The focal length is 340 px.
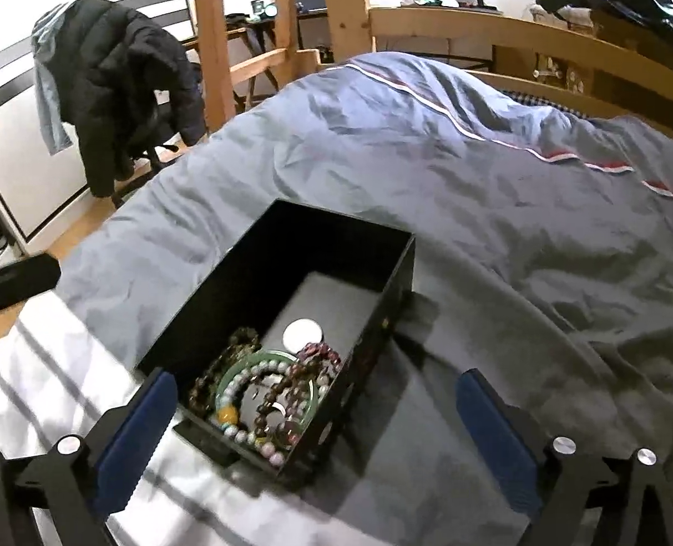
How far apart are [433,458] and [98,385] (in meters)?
0.26

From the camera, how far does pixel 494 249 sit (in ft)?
0.94

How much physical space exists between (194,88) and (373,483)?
1440 mm

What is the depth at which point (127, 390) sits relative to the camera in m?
0.22

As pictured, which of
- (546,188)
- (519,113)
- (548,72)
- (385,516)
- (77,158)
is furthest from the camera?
(77,158)

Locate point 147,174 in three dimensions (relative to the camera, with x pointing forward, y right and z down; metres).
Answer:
(1.501, -0.948, -0.508)

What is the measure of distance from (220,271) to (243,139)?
0.22 meters

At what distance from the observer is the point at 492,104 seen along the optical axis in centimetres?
45.8

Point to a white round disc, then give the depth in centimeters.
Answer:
(302, 333), 26.1 centimeters

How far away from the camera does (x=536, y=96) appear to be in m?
0.58

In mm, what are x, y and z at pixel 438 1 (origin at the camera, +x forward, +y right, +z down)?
(1142, 479, -1230)

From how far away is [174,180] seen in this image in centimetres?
36.0

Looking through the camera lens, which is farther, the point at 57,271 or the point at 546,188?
the point at 546,188

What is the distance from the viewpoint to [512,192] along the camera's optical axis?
1.114 feet

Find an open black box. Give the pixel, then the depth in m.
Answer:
(218, 287), 0.238 m

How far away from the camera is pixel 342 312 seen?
0.902 ft

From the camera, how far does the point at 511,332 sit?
0.23 metres

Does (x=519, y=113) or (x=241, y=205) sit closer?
(x=241, y=205)

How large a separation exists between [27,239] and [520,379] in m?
2.18
